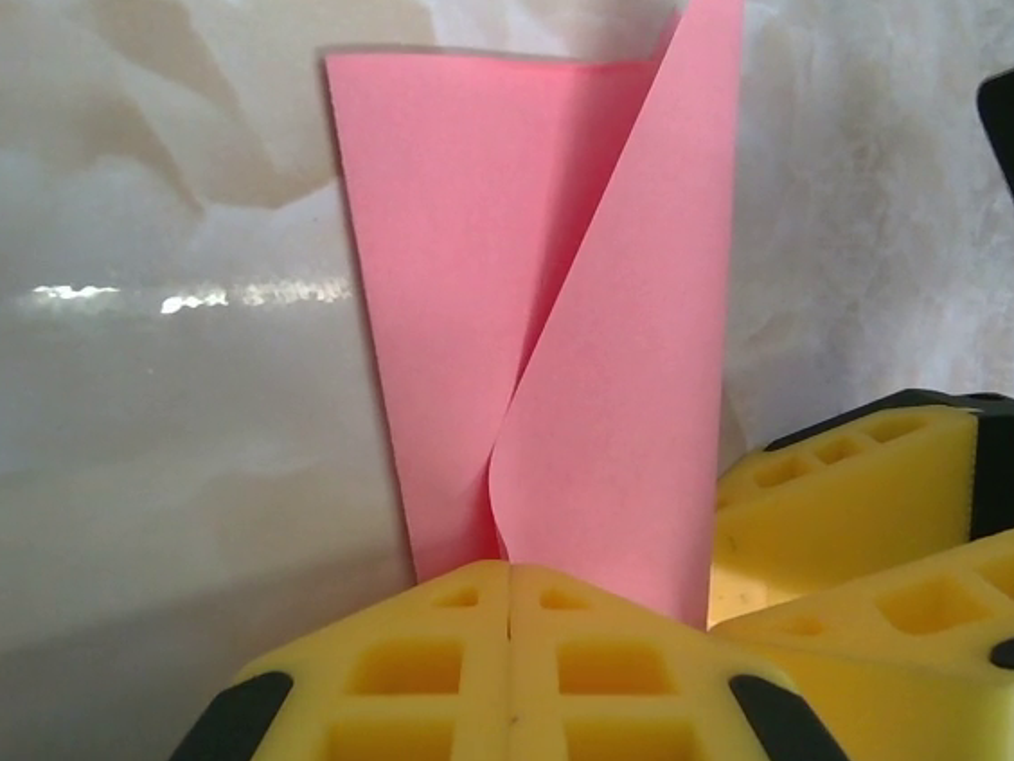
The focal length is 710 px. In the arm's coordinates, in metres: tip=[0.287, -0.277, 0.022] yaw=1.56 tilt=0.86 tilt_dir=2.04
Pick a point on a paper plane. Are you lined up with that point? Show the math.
Paper plane: pixel (552, 317)
Going straight down, the gripper lands at: (464, 578)
Gap right in the picture ≈ 0.013 m
Gap up in the picture ≈ 0.037 m
Picture right, in the arm's axes = (cos(yaw), sin(yaw)) = (cos(1.56), sin(1.56)) = (0.011, 1.000)
Picture up, in the arm's axes = (-sin(yaw), cos(yaw)) = (-1.000, 0.011)
Move = gap right × picture right + gap up × picture up = 0.013 × (0.011, 1.000) + 0.037 × (-1.000, 0.011) = (-0.037, 0.013) m
Goal = tip + move = (0.287, -0.277) + (-0.037, 0.013) = (0.250, -0.264) m
Distance to move = √((-0.037)² + 0.013²) = 0.039 m
Lined up (within 0.02 m)? 0.039 ≥ 0.02, so no
